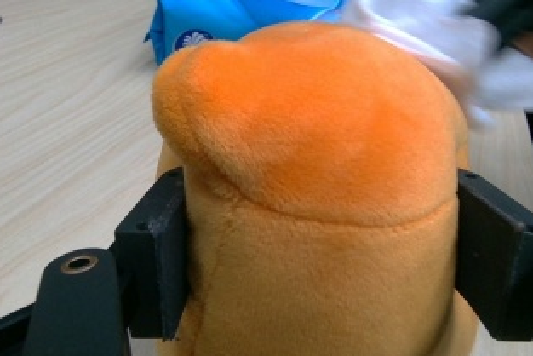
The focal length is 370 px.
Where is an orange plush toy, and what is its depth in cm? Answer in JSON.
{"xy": [312, 126], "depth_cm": 6.8}
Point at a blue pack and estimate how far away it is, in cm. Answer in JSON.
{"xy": [217, 2], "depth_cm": 28.9}
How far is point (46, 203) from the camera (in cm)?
20.1
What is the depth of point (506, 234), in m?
0.070
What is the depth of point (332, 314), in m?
0.068
